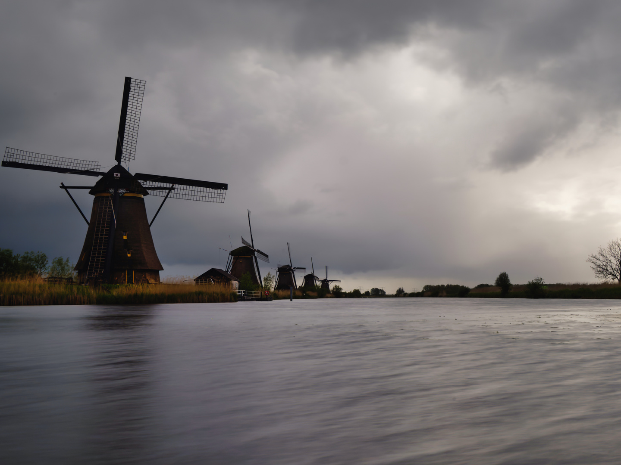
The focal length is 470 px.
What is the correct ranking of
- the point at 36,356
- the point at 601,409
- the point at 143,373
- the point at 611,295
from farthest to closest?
the point at 611,295, the point at 36,356, the point at 143,373, the point at 601,409

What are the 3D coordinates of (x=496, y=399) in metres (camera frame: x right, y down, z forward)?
(1.47, 1.33, 3.78)

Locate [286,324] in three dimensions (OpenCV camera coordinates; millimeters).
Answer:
(-750, 2804, 14337)

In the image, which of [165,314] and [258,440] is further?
[165,314]

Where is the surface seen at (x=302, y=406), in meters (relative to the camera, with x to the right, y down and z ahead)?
(-0.06, 1.34, 3.63)

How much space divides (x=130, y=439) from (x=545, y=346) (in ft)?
22.6

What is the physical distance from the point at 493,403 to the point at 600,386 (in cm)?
136

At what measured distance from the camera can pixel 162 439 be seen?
2755mm

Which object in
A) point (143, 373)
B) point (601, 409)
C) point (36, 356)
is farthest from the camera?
point (36, 356)

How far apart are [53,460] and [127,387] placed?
206 centimetres

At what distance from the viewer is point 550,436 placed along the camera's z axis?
273cm

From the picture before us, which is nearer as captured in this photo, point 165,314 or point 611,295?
point 165,314

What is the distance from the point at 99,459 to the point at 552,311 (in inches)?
922

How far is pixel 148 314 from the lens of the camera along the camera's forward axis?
19.0 meters

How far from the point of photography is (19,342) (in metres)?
8.13

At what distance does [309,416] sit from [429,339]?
6.30 meters

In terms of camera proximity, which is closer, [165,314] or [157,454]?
[157,454]

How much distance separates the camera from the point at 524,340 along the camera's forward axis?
8.71 meters

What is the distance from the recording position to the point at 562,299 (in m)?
46.9

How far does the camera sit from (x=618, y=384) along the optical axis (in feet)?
14.4

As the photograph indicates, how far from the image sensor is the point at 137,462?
2.39 metres

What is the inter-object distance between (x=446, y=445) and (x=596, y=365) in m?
3.93

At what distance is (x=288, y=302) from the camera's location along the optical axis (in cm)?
5564
